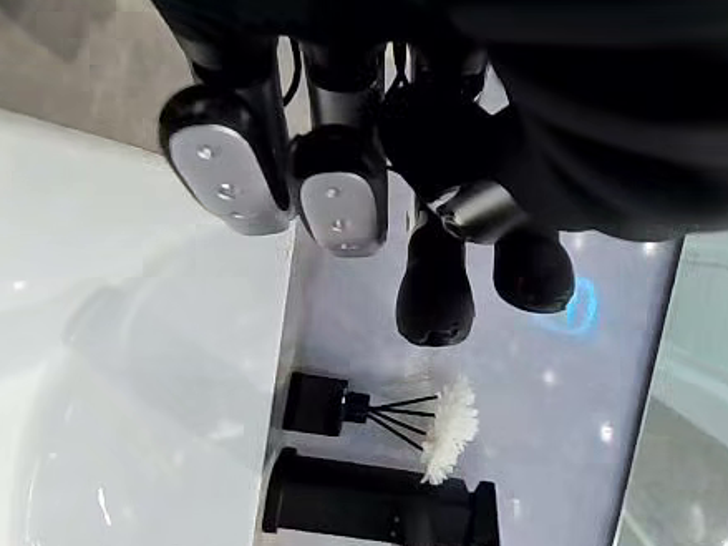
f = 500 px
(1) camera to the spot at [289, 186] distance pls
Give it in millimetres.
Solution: 103 mm
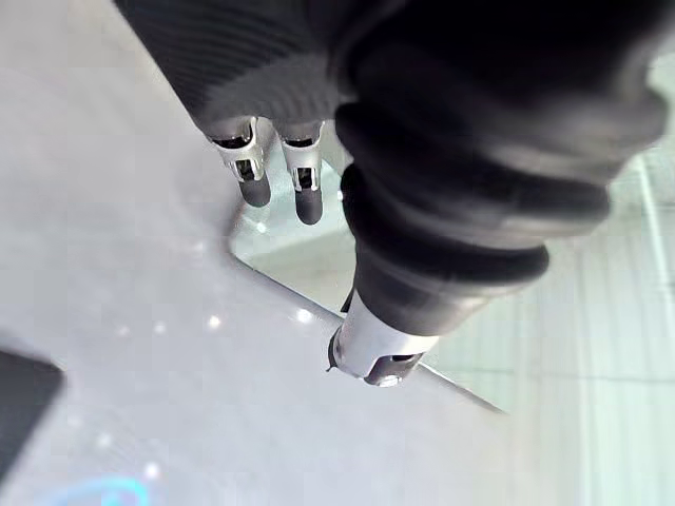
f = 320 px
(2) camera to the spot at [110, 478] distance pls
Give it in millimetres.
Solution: 120 mm
